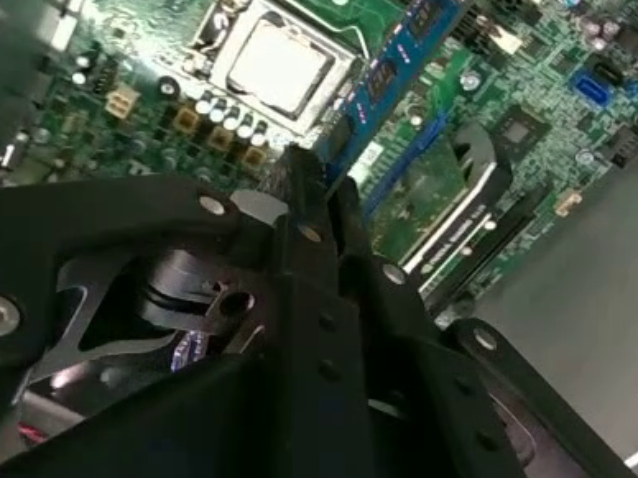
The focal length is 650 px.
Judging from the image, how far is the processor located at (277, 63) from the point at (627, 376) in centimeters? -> About 19 centimeters
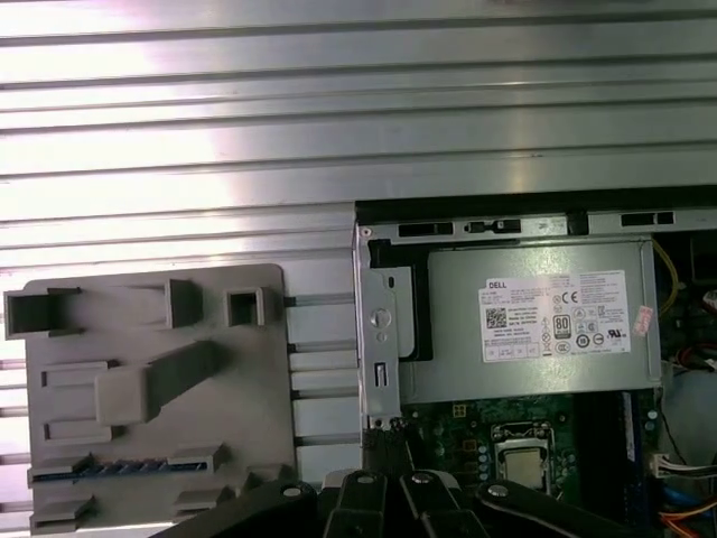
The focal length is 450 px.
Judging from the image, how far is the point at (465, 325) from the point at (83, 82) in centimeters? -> About 39 centimeters
